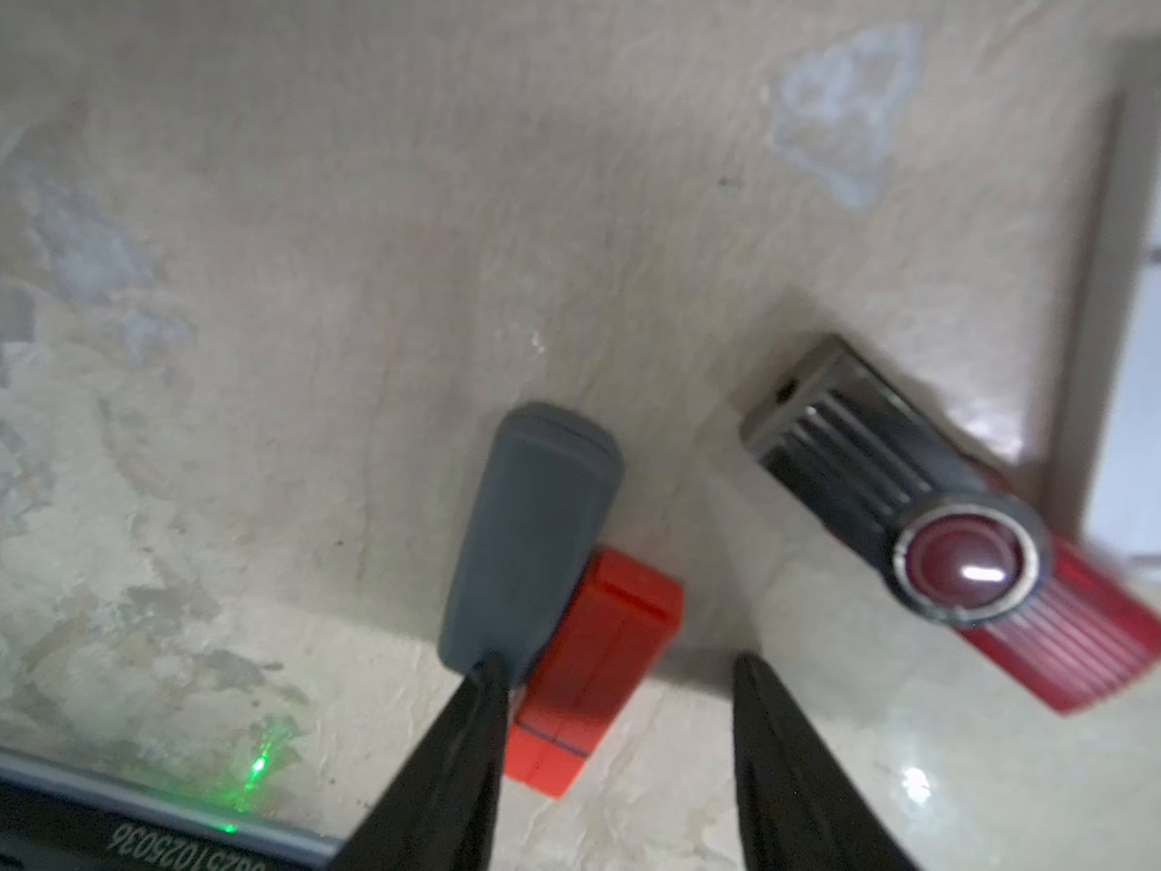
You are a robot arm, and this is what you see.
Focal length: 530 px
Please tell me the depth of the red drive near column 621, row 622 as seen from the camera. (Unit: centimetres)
7.9 centimeters

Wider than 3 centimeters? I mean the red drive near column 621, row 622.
nope

